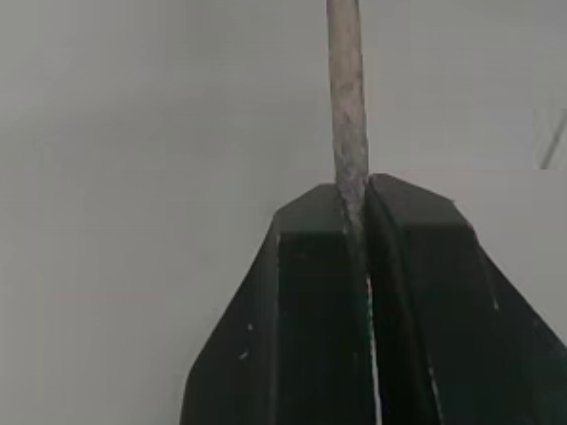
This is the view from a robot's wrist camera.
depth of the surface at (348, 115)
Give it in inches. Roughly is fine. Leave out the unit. 4
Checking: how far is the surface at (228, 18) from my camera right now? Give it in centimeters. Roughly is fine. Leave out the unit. 16
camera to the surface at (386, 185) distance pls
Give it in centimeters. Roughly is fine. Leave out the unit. 9
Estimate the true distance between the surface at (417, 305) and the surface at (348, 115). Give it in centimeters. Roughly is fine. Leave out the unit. 4
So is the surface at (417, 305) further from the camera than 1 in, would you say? yes
